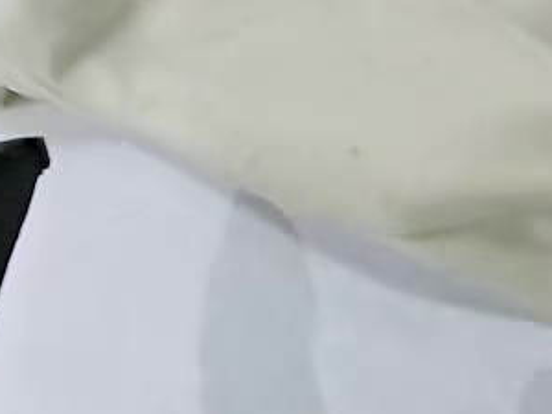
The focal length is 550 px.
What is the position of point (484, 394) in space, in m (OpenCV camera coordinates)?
(0.040, 0.036, 0.108)

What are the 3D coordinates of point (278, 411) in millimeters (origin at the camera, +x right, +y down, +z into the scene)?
(1, 43, 125)

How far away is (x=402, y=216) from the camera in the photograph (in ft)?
0.379

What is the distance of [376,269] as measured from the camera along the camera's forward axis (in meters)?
0.126

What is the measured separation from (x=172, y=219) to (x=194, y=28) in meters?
0.069

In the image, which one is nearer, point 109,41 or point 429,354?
point 429,354

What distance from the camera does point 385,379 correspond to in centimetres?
11.7

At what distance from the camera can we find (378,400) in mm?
116

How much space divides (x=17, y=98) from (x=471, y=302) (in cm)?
14.7

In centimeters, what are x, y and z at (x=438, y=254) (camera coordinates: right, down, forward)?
(3.3, 1.0, 11.2)

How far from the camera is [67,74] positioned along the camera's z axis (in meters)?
0.193

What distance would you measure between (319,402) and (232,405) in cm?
2.0

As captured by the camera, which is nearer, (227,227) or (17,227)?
(17,227)

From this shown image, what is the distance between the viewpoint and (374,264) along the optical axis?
12.6 cm

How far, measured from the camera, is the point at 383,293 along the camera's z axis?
12.4cm

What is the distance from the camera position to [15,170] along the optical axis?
10.1 centimetres

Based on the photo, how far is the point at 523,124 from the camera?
102mm

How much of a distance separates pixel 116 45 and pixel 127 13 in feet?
0.049

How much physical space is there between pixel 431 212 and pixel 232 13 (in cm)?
10.9

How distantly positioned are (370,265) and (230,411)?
0.043m

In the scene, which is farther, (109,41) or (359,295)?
(109,41)
